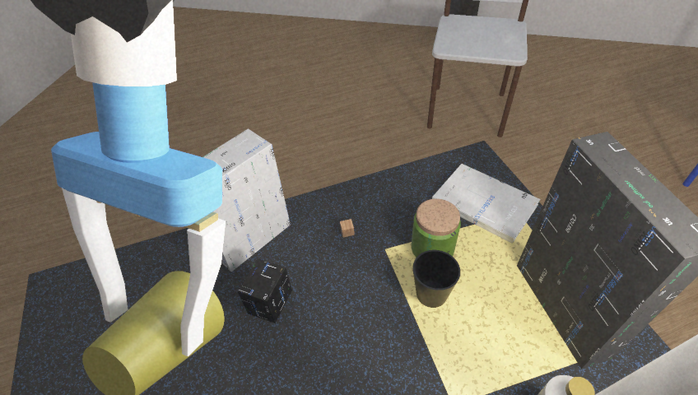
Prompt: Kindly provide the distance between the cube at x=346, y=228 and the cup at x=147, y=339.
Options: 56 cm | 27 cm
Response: 56 cm

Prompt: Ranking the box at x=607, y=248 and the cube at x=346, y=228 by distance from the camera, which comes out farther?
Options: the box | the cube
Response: the cube

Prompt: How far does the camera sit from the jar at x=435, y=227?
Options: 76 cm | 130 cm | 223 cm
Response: 76 cm

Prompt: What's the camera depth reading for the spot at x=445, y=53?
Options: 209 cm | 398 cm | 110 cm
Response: 209 cm

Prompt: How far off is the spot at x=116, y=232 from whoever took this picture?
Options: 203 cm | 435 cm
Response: 203 cm

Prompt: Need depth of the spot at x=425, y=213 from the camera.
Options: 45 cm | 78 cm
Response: 78 cm

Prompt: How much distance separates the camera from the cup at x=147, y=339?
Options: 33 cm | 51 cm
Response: 33 cm

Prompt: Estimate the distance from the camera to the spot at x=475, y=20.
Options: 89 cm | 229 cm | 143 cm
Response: 229 cm

